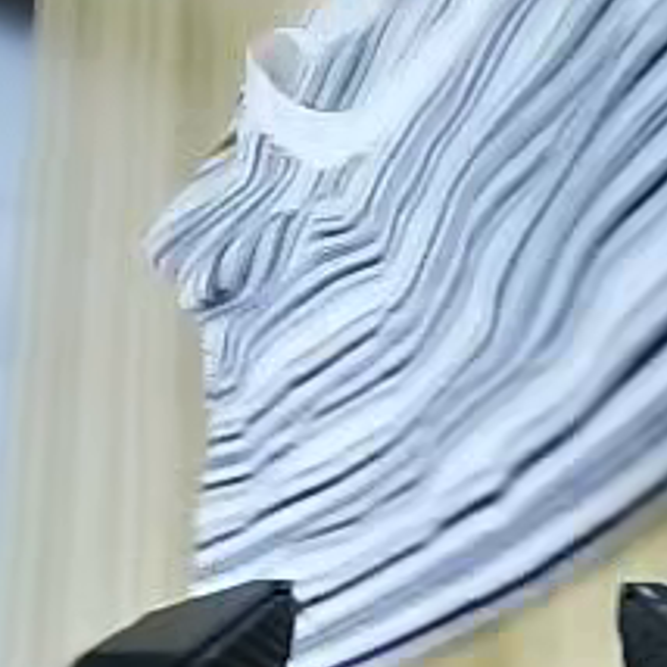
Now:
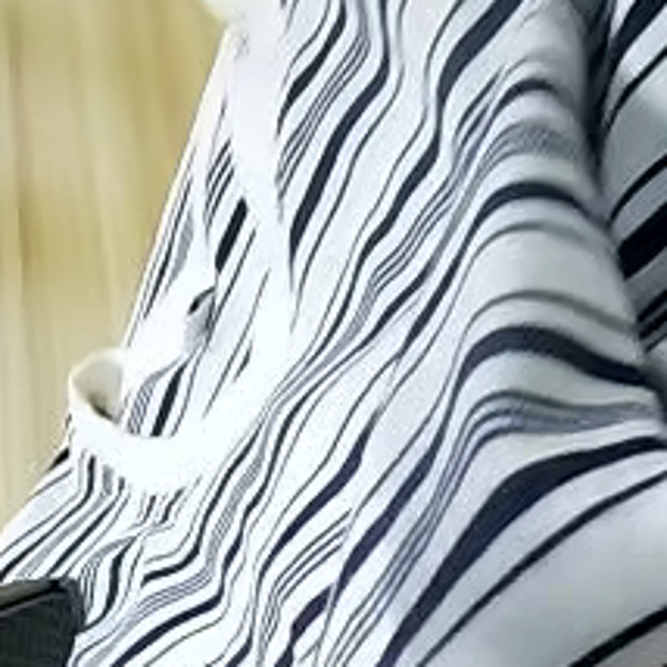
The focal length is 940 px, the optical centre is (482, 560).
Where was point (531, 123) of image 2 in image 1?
out of view
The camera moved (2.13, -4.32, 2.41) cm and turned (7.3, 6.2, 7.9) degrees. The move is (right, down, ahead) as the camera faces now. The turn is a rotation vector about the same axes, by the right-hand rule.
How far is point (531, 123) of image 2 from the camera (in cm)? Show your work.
Match in image 1: out of view, so can't triangulate
Depth ≈ 10.0 cm
